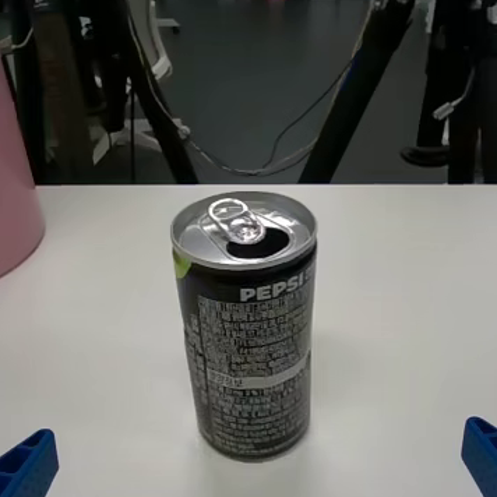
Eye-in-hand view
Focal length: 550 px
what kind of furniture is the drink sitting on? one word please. table
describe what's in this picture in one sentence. an opened, mostly black pepsi can stands upright on a white table, with part of a pink object at the left, blue gripper tips at the bottom corners, and dark stands and cables in the background.
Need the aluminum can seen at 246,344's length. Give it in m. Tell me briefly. It measures roughly 0.114 metres.
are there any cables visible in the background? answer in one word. yes
